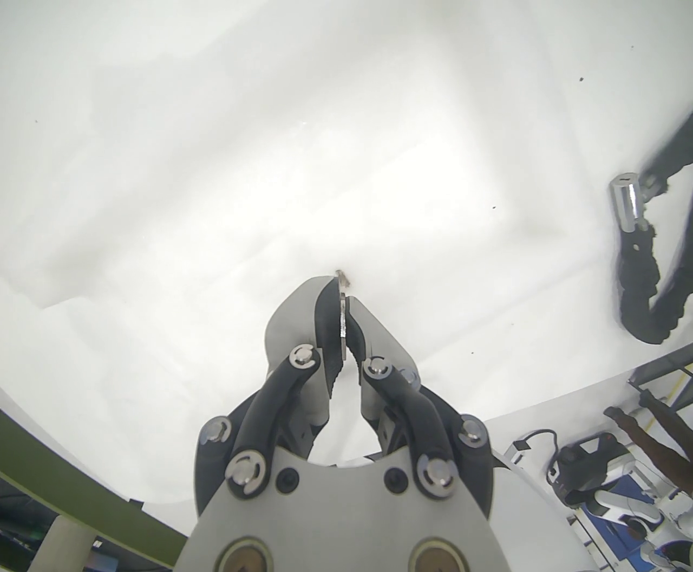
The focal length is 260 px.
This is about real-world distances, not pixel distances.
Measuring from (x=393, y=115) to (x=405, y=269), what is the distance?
0.330 ft

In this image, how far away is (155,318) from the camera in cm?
18.1

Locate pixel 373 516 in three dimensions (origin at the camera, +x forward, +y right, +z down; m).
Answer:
(0.052, 0.007, 0.045)

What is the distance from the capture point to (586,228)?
20.8 cm

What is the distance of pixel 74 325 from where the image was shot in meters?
0.170

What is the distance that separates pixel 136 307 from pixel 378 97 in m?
0.205

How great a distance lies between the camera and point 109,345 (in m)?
0.183

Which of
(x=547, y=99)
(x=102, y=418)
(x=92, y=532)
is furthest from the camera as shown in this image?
(x=92, y=532)

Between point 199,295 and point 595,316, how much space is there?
38.1 cm

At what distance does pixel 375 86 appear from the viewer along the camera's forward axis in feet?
0.463

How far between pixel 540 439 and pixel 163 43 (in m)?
2.811

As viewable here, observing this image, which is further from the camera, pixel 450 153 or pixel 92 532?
pixel 92 532

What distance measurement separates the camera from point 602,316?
0.264m

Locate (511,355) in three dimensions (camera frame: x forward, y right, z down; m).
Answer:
(0.267, 0.179, 0.062)

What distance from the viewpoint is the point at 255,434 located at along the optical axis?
67 mm

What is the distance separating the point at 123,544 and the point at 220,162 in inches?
22.63

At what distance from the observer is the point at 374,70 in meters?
0.137

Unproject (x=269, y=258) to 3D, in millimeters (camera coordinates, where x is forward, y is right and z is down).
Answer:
(176, -49, -26)

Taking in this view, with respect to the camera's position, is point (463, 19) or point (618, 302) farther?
point (618, 302)

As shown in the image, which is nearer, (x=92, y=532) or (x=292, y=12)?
(x=292, y=12)

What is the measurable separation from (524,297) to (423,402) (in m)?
0.214

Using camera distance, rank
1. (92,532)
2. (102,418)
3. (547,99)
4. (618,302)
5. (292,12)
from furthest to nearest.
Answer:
(92,532) > (618,302) > (102,418) > (547,99) > (292,12)

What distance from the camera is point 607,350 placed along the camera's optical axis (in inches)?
11.62
